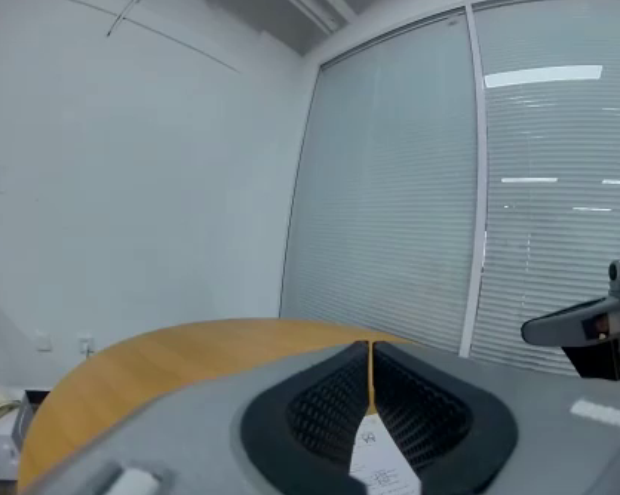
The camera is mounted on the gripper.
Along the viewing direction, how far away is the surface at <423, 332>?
78.1 cm
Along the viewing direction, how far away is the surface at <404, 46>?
97.8 cm
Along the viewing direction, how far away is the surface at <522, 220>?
53.8 cm
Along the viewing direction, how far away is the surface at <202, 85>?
128.0 cm
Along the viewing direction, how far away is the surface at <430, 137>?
82.9 cm
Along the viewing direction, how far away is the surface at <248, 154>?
150.5 cm
